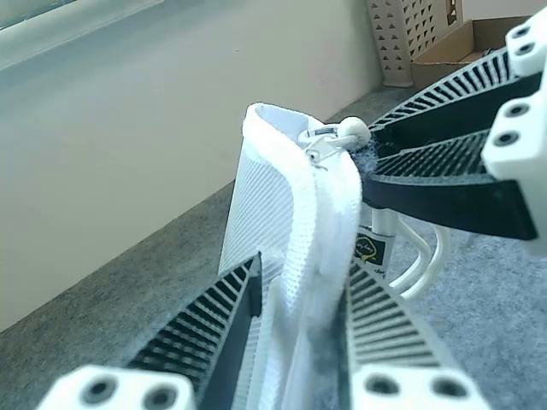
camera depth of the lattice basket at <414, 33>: 562 mm.
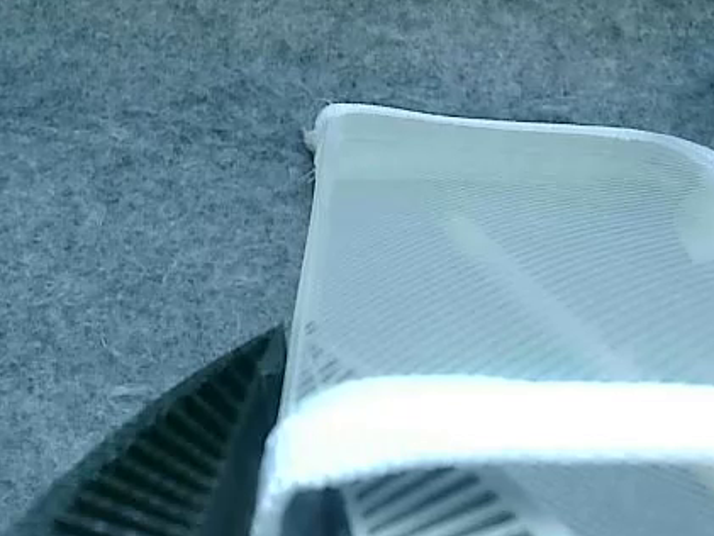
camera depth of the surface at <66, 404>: 274 mm.
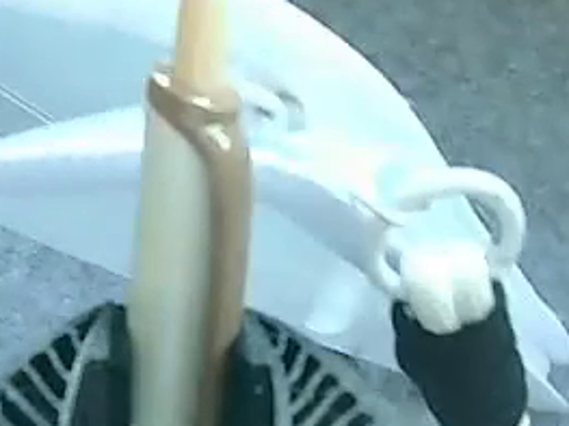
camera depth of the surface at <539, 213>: 354 mm.
